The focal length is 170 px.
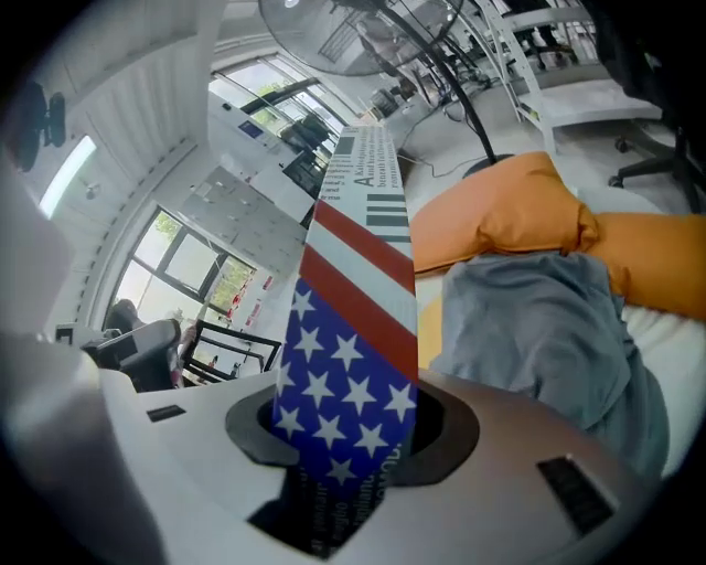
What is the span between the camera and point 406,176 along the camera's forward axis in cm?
133.0

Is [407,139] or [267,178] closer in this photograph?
[407,139]

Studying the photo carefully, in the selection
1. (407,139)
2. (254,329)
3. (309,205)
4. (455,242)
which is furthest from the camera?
(309,205)

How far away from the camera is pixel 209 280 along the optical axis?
241.5 cm

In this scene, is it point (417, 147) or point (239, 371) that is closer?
point (417, 147)

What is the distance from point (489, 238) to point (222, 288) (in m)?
3.445

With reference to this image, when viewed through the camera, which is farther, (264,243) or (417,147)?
(264,243)

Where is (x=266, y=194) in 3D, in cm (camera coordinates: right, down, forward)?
(-130.3, -133.5, 226.8)

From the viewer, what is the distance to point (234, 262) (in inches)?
105.48

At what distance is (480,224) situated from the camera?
0.254 meters

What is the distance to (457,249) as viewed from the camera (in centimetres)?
29.8

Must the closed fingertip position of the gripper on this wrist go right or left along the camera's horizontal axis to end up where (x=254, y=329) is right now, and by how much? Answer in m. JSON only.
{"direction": "left", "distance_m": 1.404}

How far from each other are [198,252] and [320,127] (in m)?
3.377

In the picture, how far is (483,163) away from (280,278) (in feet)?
8.743

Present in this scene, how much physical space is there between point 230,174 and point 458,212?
2962 millimetres

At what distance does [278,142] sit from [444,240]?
4.046m

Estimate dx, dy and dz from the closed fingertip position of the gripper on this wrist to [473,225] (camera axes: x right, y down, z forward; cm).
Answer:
(24.2, -15.8, 16.0)

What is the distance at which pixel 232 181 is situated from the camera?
195.7 cm

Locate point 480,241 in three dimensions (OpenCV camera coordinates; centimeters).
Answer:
(24.1, -7.3, 25.9)

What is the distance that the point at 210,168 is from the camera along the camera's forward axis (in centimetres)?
205.0

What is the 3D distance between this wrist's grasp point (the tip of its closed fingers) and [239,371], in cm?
315.1

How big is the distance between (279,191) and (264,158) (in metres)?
1.093

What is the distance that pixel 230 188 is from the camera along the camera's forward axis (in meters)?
1.948

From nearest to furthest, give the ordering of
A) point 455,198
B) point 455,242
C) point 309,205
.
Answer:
point 455,242 < point 455,198 < point 309,205

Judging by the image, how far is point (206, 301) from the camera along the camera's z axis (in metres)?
1.080

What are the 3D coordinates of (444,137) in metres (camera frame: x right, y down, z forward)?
(0.798, -1.221, 1.047)

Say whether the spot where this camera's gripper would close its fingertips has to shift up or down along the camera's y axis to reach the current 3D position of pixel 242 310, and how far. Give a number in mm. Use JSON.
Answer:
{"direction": "down", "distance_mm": 374}
